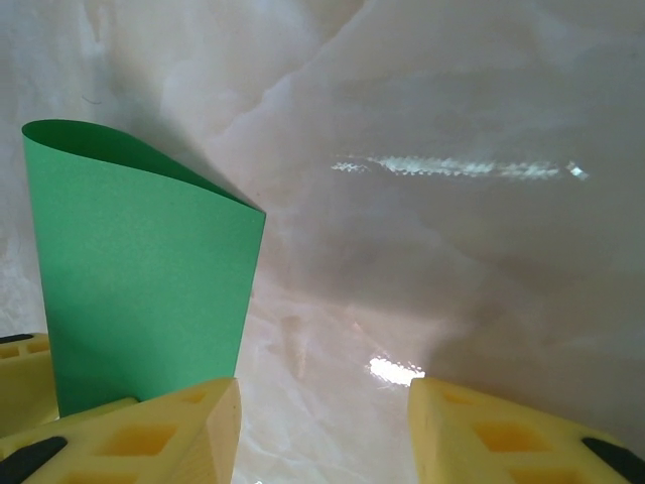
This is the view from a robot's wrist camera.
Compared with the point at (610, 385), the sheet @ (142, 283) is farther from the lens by 6.1 cm.
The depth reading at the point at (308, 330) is 11.2 cm.
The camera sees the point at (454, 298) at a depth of 8.5 cm.
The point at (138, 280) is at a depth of 13.2 cm.
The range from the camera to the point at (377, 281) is 9.5 cm.
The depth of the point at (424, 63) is 7.5 cm.
